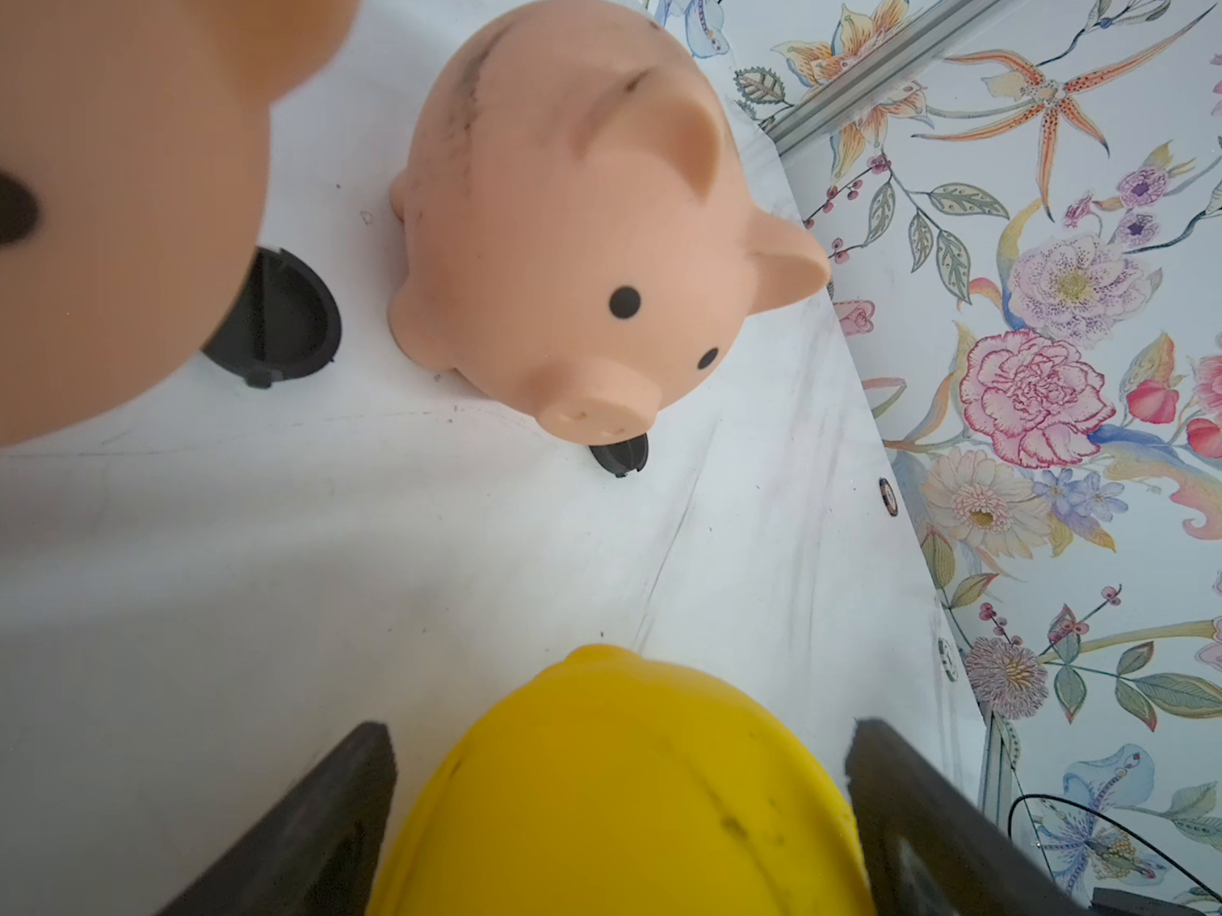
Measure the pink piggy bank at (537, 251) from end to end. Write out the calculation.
True size ≈ 10.7 cm
Opposite edges: (409, 356), (719, 103)
Size in the image = √((719 − 409)² + (356 − 103)²) = 400 px
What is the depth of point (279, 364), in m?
0.132
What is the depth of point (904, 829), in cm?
7.9
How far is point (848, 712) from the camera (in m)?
0.337
